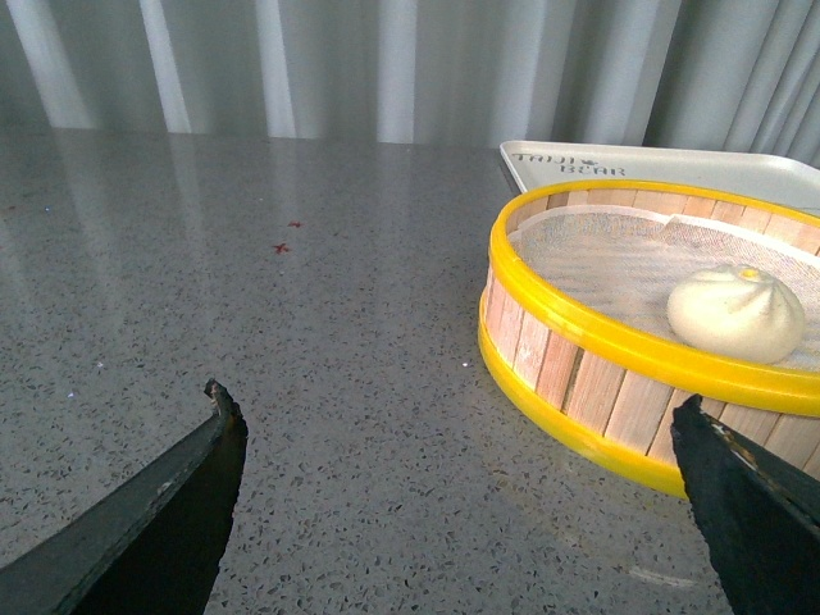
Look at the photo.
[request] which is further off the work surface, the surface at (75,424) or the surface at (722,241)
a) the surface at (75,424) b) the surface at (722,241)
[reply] b
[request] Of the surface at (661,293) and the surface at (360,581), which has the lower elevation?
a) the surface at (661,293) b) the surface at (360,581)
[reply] b
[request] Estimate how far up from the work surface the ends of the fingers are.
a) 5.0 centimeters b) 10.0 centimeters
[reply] b
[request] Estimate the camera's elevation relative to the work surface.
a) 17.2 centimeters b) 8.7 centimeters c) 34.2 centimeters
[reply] a
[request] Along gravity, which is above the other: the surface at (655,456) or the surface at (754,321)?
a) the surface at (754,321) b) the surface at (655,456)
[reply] a
